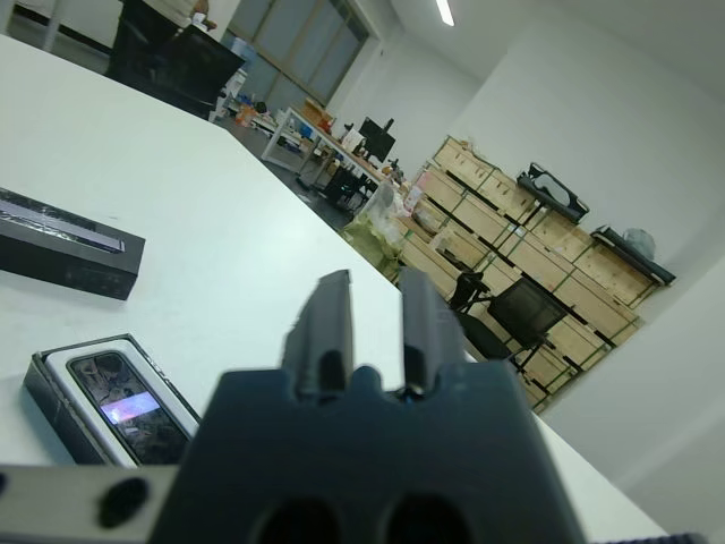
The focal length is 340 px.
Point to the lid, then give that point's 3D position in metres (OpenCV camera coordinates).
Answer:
(57, 245), at (-0.201, -0.029, 0.210)

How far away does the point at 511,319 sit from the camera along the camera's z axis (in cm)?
240.1

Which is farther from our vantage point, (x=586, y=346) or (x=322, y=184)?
(x=322, y=184)

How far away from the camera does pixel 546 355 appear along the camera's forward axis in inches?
99.79

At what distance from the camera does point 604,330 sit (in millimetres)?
2396

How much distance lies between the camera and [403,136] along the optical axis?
14.400ft

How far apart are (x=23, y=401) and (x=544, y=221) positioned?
311.3 centimetres

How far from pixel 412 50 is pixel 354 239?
3465 mm

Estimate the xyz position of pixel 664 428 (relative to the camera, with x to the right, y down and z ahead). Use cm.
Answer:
(182.3, 86.6, 207.5)

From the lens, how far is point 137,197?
35.6cm

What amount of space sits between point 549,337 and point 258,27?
4571 mm

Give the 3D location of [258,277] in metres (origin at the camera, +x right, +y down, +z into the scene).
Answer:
(-0.133, -0.016, 0.386)

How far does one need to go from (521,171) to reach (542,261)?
2.783ft

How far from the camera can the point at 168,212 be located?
1.222 ft

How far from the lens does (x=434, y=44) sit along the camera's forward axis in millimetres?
4319

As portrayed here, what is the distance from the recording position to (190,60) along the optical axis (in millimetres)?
1839

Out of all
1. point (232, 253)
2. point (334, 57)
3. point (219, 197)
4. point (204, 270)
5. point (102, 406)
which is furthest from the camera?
point (334, 57)

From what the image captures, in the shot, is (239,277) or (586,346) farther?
(586,346)
